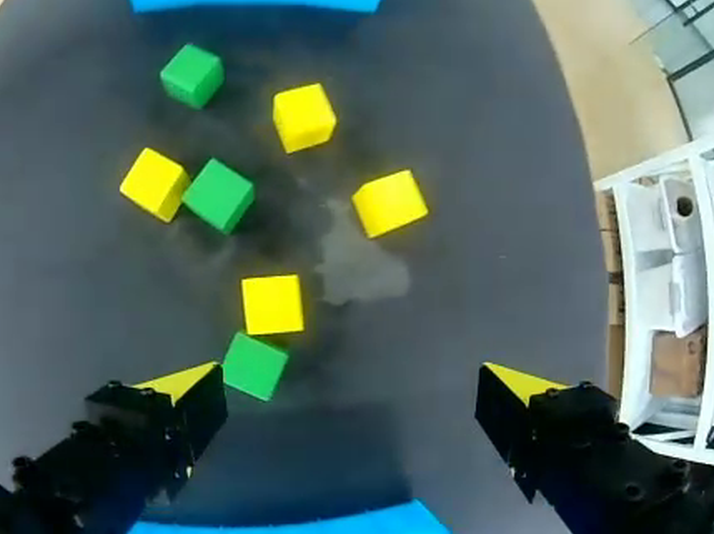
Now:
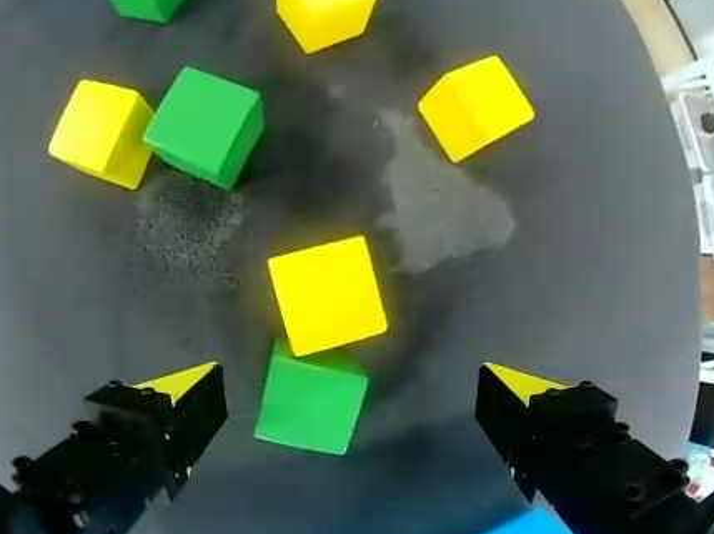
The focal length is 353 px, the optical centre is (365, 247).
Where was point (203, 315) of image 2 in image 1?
[199, 307]
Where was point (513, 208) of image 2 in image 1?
[407, 273]
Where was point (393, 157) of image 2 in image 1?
[330, 229]
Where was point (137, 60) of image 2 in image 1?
[177, 135]
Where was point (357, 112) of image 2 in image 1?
[312, 198]
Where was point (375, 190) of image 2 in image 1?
[315, 248]
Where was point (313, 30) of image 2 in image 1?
[292, 141]
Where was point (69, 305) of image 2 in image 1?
[109, 285]
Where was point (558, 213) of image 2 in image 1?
[444, 280]
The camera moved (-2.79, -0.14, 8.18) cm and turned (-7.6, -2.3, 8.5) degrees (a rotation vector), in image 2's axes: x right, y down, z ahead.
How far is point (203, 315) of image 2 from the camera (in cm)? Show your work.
In image 1: (199, 307)
Lens distortion: too large to triangulate
Depth ≈ 11.7 cm
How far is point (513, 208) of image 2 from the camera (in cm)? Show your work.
In image 1: (407, 273)
Lens distortion: too large to triangulate
Depth ≈ 14.2 cm
